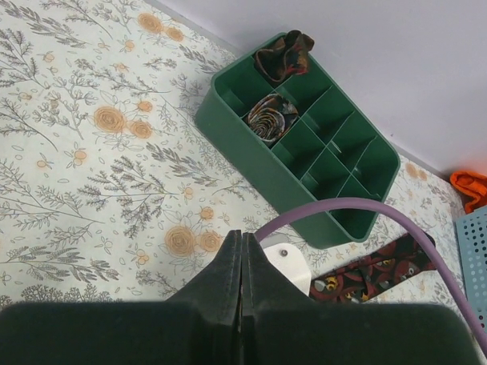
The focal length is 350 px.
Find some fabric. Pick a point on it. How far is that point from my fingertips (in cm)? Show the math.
Where the fingertips would meet: at (244, 239), depth ≈ 14.9 cm
Fabric: at (388, 267), depth ≈ 59.1 cm
Forward = object depth − fingertip depth = 59.1 − 14.9 = 44.2 cm
Right of the fingertips ≈ 24.2 cm
Down from the fingertips ≈ 10.5 cm
Distance = √(forward² + right² + down²) = √(44.2² + 24.2² + 10.5²) = 51.5 cm
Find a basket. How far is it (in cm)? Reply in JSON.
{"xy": [486, 287], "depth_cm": 66.3}
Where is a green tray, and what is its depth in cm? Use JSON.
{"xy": [333, 158], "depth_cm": 53.9}
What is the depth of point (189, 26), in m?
0.58
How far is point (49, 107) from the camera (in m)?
0.41
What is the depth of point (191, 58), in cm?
55.7
